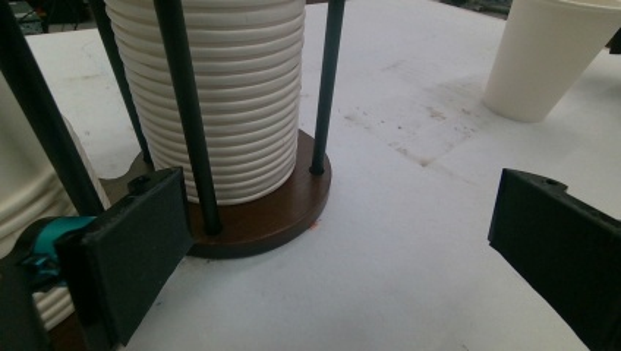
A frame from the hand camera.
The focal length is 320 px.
How far does the cup at <547, 60> lie from the point of view of this shot?
around 23.0 centimeters
Estimate the camera's range to pixel <321, 160>.
around 17.1 centimeters
How far is pixel <239, 190> to the cup at <547, 60>?
around 23.9 centimeters
Find how much deeper pixel <239, 190> is than pixel <199, 136> in this image.
around 4.2 centimeters
From the camera's point of view, which is nearer: pixel <586, 157> or pixel <400, 220>?
pixel <400, 220>
